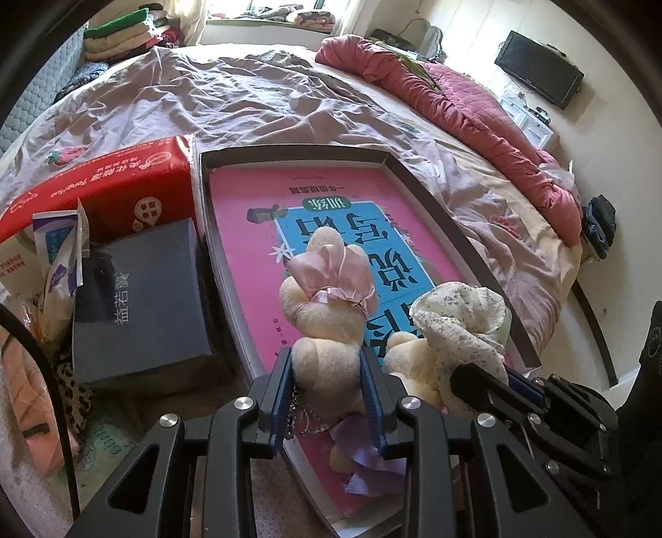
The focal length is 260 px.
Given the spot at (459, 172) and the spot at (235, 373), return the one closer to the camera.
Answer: spot at (235, 373)
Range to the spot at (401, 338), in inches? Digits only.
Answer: 6.0
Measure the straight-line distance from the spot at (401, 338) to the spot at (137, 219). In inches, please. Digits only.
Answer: 6.7
